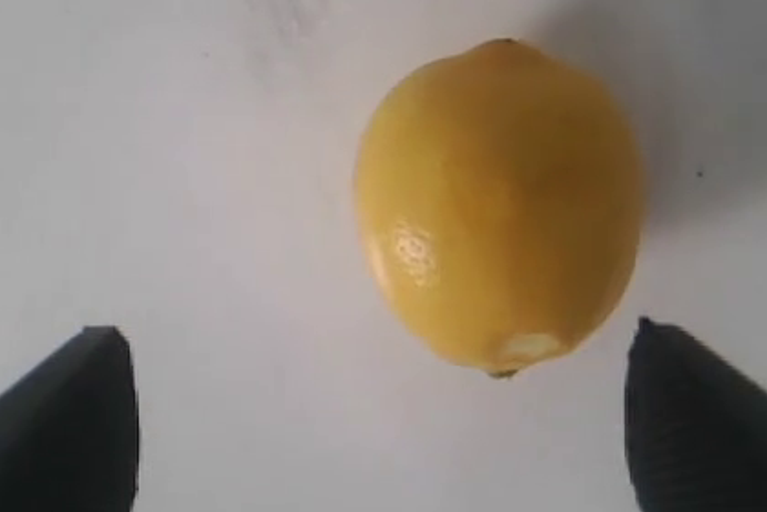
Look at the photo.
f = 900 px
**Question:** How much is the width of the yellow lemon? Use millimetres.
**Answer:** 55 millimetres

**Question:** What depth does the camera see the yellow lemon at? Use millimetres.
**Answer:** 154 millimetres

